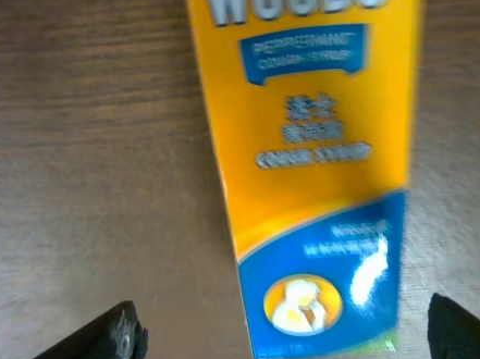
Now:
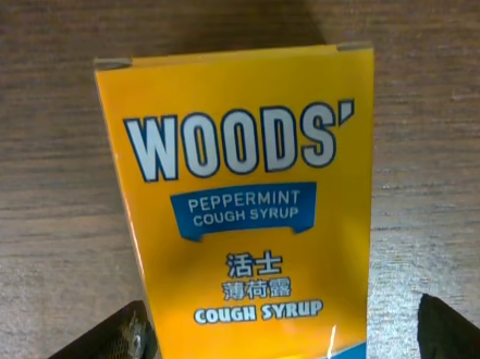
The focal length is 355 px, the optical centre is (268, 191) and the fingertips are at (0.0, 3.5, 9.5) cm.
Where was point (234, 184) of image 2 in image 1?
[295, 26]
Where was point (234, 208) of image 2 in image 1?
[294, 51]
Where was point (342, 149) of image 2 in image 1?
out of view
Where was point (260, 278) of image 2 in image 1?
[315, 120]
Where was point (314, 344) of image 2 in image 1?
[361, 187]
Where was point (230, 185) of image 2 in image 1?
[291, 28]
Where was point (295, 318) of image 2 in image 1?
[345, 161]
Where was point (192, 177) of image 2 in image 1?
[258, 21]
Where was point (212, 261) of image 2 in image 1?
[273, 104]
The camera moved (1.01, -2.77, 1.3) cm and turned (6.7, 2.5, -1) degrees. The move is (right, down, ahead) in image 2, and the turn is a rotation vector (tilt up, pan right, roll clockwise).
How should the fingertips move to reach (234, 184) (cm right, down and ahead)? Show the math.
In image 1: (295, 26)
Lens distortion: small
With the camera's turn undone = (295, 26) rotated by (-6.7, -2.5, 1) degrees = (281, 75)
Disparity in y = 75 − 184 = -109 px
Pixels from centre = 75 − 191 = -116 px
Depth = (focal length × move down − pixels from centre × move ahead) ÷ disparity = (355 × (-2.77) − (-116) × 1.3) ÷ (-109) = (-983.35 − (-150.8)) ÷ (-109) = -832.55 ÷ (-109) = 7.6 cm
Right of the camera = (x − centre x) × depth ÷ focal length = (234 − 268) × 7.6 ÷ 355 = -0.7 cm
Down from the camera = (y − centre y) × depth ÷ focal length = (184 − 191) × 7.6 ÷ 355 = -0.1 cm
Offset = (right, down, depth) − fingertips = (-0.7, -0.1, 7.6) − (0.0, 3.5, 9.5) = (-0.7, -3.6, -1.9) cm
Between the fingers? no
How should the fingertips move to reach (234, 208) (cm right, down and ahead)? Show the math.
In image 1: (294, 51)
Lens distortion: small
With the camera's turn undone = (294, 51) rotated by (-6.7, -2.5, 1) degrees = (280, 98)
Disparity in y = 98 − 208 = -110 px
Pixels from centre = 98 − 191 = -93 px
Depth = (focal length × move down − pixels from centre × move ahead) ÷ disparity = (355 × (-2.77) − (-93) × 1.3) ÷ (-110) = (-983.35 − (-120.9)) ÷ (-110) = -862.45 ÷ (-110) = 7.8 cm
Right of the camera = (x − centre x) × depth ÷ focal length = (234 − 268) × 7.8 ÷ 355 = -0.7 cm
Down from the camera = (y − centre y) × depth ÷ focal length = (208 − 191) × 7.8 ÷ 355 = 0.4 cm
Offset = (right, down, depth) − fingertips = (-0.7, 0.4, 7.8) − (0.0, 3.5, 9.5) = (-0.7, -3.1, -1.7) cm
Between the fingers? no
